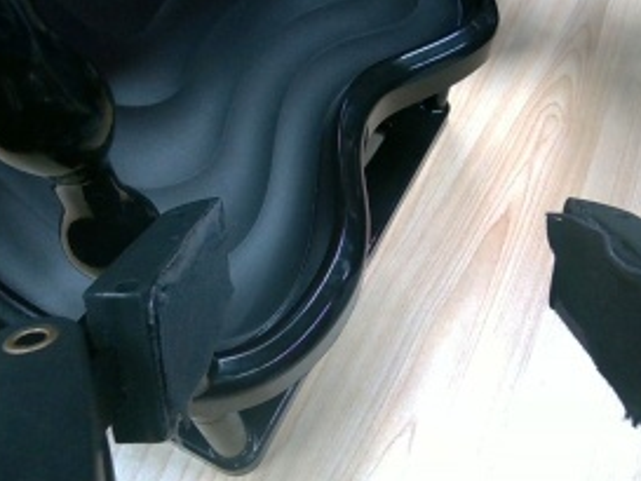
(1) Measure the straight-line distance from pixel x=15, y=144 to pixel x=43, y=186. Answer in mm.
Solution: 106 millimeters
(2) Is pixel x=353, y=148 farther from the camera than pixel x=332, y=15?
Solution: no
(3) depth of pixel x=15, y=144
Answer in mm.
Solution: 64 millimeters
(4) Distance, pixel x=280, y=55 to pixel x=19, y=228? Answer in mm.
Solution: 119 millimeters
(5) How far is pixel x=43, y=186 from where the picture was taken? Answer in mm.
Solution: 159 millimeters
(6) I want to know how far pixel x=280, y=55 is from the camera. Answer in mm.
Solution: 213 millimeters
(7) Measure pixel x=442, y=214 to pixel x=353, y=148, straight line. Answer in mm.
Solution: 134 millimeters
